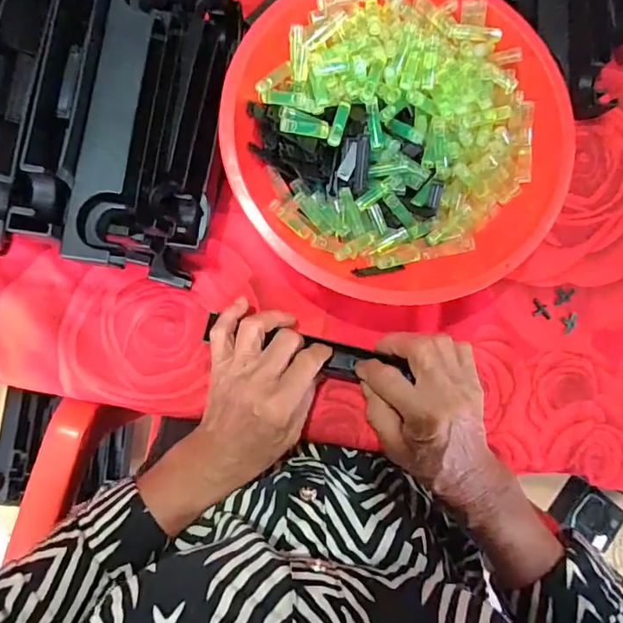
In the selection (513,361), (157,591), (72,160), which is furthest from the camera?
(513,361)

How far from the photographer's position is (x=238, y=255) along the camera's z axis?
40.0 centimetres

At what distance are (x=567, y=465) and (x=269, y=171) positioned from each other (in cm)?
34.4

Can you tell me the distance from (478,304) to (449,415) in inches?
4.60

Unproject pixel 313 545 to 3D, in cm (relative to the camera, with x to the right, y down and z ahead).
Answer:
(0.1, 14.4, 30.6)

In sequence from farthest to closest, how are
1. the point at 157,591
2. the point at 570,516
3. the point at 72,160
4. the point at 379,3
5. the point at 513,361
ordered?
1. the point at 570,516
2. the point at 513,361
3. the point at 379,3
4. the point at 72,160
5. the point at 157,591

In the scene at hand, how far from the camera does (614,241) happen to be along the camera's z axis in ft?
1.39

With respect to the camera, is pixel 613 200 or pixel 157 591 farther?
pixel 613 200

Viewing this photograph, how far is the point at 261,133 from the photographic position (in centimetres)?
36.4

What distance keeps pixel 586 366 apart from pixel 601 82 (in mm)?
268

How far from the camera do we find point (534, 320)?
1.345 ft

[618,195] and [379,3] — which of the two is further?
[618,195]

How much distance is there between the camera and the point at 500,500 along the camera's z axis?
34.7 centimetres

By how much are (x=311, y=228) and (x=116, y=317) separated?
0.17 m

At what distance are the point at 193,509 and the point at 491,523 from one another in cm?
20.7

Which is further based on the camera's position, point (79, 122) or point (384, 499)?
point (384, 499)

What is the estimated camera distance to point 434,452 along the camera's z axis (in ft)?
1.08

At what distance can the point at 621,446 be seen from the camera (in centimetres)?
42.0

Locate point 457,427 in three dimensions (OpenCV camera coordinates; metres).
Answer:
(0.098, 0.078, 0.329)

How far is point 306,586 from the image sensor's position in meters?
0.24

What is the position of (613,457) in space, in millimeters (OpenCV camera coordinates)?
(261, 126, 422)

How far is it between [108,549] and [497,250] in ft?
1.09

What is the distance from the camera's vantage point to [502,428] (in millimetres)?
409
